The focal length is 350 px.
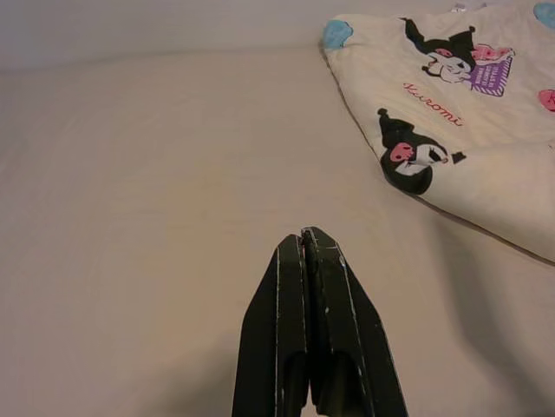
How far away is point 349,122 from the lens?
714 mm

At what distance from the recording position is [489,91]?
75.2 cm

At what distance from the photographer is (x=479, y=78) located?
2.558 feet

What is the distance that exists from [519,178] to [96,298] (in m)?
0.610

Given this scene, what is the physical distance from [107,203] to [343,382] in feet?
1.925

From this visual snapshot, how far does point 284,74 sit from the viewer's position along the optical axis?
0.837 metres

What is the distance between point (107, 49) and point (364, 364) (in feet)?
3.314

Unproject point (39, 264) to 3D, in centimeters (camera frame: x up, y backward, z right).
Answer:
(-7.9, -51.2, -34.1)

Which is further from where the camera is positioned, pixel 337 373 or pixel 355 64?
pixel 355 64

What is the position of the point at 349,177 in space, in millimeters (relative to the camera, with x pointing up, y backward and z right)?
(53, -610, 120)

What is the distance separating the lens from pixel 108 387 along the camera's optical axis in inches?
15.77

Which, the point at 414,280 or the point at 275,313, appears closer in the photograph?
the point at 275,313

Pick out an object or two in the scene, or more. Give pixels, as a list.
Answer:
- bare beige sheet [157, 173]

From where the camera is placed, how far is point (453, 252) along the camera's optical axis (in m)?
0.522

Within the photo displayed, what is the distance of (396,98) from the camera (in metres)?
0.685

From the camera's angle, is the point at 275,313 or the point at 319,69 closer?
the point at 275,313

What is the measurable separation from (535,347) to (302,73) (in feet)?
2.239

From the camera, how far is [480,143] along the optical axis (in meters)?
0.650
